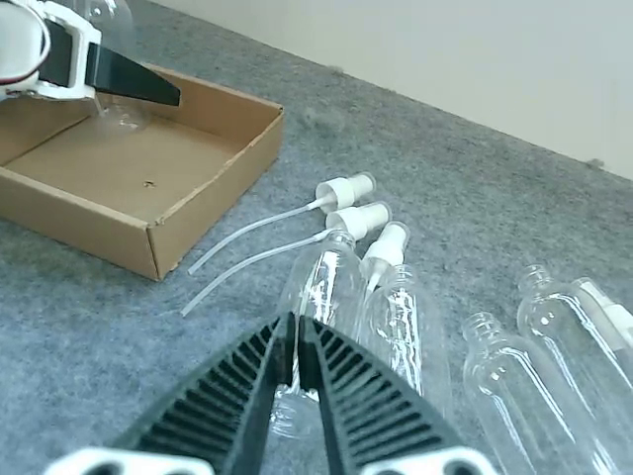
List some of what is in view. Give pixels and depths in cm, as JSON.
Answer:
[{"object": "box floor", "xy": [128, 163], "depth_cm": 31.2}]

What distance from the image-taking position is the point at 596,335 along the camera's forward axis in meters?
0.258

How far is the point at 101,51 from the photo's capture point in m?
0.248

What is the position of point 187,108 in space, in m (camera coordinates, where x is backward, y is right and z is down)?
(-0.349, -0.110, -0.101)

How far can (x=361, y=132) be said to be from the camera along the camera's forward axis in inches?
15.42

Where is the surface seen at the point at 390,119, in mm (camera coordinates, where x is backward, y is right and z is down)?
(-416, 58, -111)

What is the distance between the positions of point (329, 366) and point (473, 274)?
0.652 ft

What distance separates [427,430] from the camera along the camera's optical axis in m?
0.084

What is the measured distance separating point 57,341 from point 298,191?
172 millimetres

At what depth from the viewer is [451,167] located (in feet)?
1.217

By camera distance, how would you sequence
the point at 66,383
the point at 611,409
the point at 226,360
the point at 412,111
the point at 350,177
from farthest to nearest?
the point at 412,111 > the point at 350,177 > the point at 611,409 > the point at 66,383 > the point at 226,360

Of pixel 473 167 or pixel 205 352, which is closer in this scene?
pixel 205 352

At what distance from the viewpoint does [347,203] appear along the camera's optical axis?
0.990 feet

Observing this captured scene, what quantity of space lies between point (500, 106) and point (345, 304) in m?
0.280

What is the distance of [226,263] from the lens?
0.853 ft

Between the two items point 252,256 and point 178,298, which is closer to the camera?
point 178,298

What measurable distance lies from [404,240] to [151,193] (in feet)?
0.548

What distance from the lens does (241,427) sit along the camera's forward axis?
0.282ft
